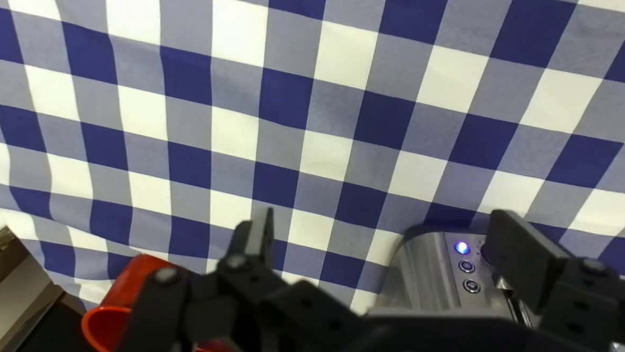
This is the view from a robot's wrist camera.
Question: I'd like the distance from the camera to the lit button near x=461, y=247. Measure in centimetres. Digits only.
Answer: 33.5

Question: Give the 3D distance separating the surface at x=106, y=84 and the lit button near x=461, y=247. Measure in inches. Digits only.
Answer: 13.4

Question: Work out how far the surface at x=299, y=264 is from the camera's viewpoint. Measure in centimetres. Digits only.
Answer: 42.9

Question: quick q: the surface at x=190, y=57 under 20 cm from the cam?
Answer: no

